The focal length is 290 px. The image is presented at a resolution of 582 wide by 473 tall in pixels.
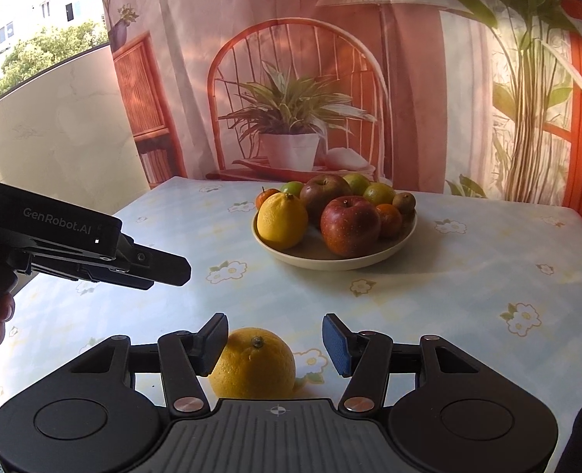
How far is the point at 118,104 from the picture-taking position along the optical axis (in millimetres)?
843

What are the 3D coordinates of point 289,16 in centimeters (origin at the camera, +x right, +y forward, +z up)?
(0.4, 43.9, 42.4)

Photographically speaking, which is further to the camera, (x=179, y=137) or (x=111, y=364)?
(x=179, y=137)

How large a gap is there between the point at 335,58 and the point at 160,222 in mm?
432

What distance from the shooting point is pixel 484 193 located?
493mm

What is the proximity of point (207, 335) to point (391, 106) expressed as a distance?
518 millimetres

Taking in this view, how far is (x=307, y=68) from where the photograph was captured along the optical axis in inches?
19.33

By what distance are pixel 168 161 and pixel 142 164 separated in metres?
0.145

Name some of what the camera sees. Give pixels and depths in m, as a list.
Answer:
- tablecloth (463, 283): 0.245 m

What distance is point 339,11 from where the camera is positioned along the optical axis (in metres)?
0.404

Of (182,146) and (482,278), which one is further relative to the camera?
(182,146)

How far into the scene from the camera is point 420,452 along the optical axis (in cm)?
3.9

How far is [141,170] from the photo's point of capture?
87.4 cm

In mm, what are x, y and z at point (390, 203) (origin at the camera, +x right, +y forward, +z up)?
(120, 333, 40)

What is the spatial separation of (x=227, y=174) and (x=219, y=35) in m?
0.356

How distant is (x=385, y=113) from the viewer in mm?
491

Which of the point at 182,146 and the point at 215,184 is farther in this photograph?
the point at 182,146

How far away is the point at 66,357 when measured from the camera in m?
0.216
